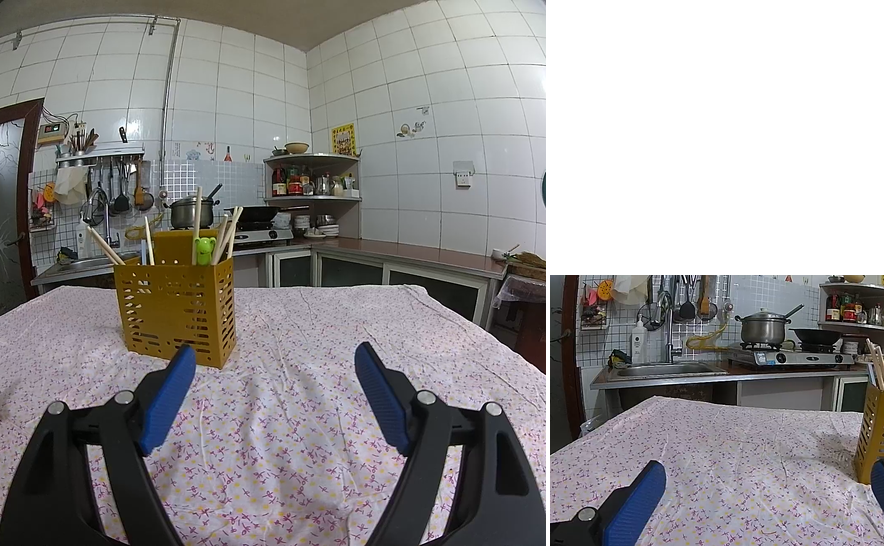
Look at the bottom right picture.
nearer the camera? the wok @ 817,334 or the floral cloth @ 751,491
the floral cloth
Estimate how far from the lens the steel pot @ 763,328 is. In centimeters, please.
122.2 centimeters
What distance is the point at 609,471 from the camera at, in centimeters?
31.0 centimeters
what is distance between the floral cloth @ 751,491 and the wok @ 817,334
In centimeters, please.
132.0 centimeters
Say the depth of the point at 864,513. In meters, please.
0.220 meters
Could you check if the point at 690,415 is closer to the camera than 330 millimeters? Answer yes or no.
no
